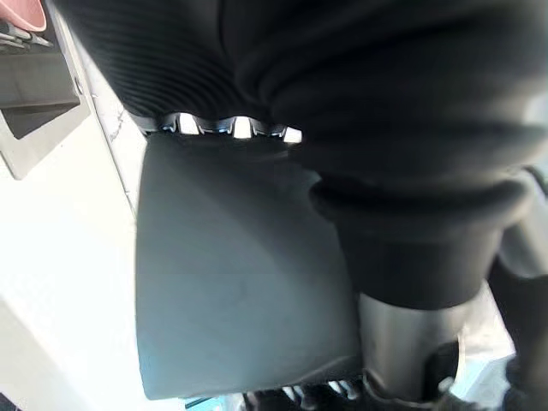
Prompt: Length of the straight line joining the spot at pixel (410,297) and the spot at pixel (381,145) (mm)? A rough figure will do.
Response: 38 mm

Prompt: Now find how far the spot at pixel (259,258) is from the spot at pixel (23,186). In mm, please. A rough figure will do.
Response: 251 mm

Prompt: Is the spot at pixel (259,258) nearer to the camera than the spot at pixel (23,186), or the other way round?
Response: the spot at pixel (259,258)

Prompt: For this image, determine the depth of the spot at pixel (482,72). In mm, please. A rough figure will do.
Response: 41 mm

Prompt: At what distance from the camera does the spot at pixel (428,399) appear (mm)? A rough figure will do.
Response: 80 mm

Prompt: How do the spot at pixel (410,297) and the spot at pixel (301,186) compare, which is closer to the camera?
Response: the spot at pixel (410,297)

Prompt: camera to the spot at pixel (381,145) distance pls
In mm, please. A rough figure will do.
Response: 50 mm

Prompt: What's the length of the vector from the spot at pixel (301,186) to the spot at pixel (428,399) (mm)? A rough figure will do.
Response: 77 mm

